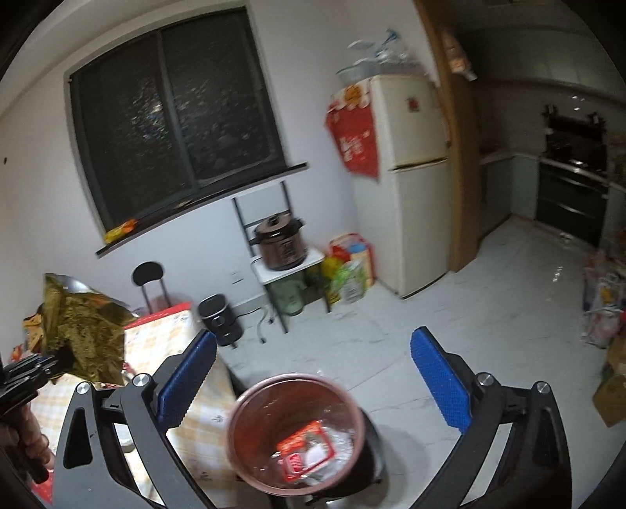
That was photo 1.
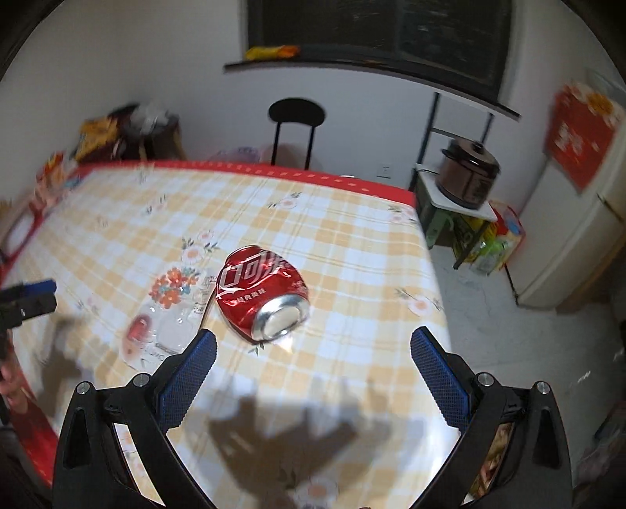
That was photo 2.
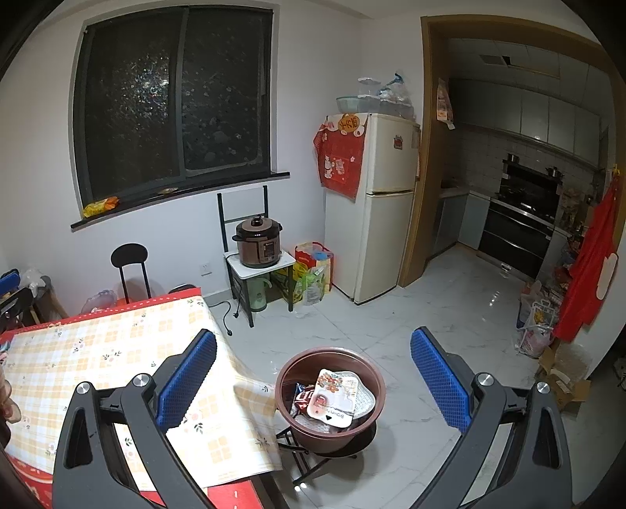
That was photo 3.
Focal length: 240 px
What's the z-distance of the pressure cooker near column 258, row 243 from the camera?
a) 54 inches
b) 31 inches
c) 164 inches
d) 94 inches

a)

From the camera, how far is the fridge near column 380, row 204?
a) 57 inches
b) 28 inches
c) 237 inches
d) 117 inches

a)

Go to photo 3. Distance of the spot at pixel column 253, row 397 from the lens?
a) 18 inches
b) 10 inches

a)

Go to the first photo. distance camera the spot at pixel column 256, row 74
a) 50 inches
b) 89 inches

a)

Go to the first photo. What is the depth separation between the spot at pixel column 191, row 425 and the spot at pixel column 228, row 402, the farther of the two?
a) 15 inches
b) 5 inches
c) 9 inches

b)

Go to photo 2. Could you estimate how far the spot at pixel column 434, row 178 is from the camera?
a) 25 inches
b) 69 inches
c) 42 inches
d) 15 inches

c)

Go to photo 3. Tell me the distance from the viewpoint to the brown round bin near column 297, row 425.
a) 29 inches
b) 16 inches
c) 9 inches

b)

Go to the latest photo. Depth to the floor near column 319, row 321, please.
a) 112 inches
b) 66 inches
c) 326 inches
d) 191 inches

b)

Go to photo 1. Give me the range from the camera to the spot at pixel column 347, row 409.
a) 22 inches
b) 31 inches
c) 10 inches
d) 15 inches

d)

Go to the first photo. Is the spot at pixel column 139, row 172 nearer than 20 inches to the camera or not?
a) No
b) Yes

a)

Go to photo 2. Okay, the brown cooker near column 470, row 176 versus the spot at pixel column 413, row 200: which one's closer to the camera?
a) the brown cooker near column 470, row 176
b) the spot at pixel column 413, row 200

b)

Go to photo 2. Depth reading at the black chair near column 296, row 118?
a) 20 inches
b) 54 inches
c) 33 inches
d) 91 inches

c)

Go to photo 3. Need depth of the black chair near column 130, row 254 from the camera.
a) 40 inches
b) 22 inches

a)

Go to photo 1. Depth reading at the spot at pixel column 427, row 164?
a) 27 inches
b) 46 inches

b)

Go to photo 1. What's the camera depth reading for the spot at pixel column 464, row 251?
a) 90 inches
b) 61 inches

b)

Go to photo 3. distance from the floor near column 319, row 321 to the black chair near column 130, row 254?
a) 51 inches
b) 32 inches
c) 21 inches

a)

